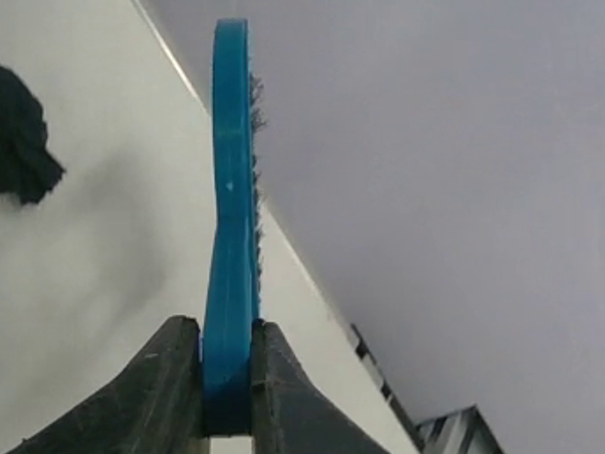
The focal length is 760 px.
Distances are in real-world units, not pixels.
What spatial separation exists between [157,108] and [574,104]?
197mm

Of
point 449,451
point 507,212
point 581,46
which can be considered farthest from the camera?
point 449,451

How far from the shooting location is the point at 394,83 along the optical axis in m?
0.396

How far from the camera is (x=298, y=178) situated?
0.443m

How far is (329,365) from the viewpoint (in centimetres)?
39.8

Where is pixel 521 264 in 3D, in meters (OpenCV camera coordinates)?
(0.117, 0.021, 0.419)

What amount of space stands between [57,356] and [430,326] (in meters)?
0.249

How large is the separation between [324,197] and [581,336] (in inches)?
6.34

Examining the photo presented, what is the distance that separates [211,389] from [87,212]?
19.3 cm

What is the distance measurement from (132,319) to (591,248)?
0.237m

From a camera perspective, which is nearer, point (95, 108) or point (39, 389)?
point (39, 389)

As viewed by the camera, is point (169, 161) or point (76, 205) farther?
point (169, 161)

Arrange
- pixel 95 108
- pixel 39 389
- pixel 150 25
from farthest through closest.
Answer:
pixel 150 25
pixel 95 108
pixel 39 389

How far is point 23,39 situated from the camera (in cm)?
31.2

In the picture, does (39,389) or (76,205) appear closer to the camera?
(39,389)

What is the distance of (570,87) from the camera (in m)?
0.365

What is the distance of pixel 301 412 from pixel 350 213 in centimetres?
34.8

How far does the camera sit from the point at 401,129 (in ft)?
1.334

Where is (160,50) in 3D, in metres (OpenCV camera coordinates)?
(-0.071, -0.088, 0.379)

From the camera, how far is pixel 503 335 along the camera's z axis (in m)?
0.446

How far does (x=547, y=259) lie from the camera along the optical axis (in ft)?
1.348

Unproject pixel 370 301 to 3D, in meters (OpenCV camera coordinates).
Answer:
(0.040, 0.045, 0.464)

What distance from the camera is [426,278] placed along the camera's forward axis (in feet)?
1.456
